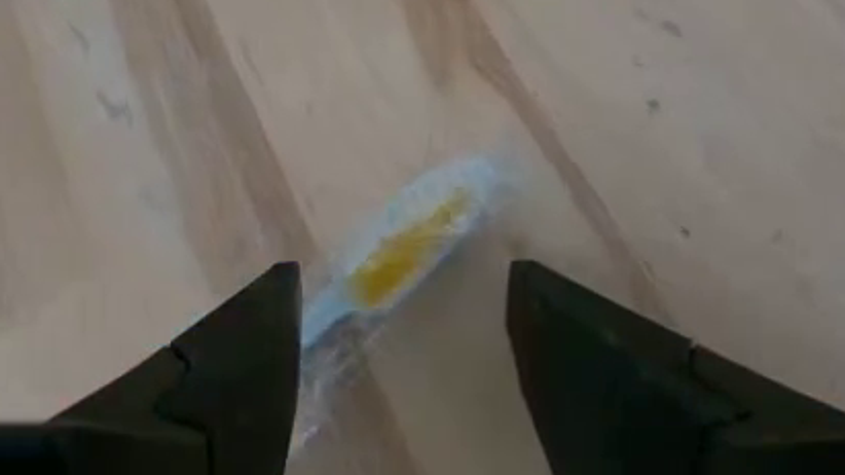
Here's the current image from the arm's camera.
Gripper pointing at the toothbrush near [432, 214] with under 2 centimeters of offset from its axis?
Yep

